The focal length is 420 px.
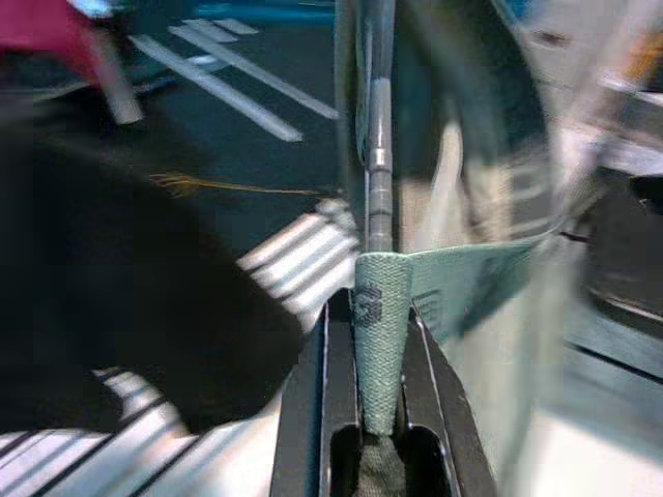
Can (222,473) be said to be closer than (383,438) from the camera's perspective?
No

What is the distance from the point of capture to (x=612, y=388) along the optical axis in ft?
2.863

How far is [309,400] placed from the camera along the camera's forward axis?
0.070 metres

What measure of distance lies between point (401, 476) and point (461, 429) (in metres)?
0.013

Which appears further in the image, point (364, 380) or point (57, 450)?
point (57, 450)

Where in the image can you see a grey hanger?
(380, 124)

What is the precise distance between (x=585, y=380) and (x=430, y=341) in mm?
987

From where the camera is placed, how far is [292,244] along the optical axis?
1073 mm

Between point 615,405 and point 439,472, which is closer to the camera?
point 439,472

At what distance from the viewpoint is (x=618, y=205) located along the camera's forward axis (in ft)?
2.759

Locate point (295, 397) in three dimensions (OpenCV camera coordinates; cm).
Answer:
(-0.7, 2.6, 7.1)

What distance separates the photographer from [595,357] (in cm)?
91.0

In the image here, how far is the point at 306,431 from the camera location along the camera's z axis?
0.217 ft

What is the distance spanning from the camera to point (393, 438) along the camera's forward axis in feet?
0.229

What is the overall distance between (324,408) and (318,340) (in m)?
0.015

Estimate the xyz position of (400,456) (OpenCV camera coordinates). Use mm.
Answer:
(11, 35, 69)

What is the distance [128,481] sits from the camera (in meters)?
0.722
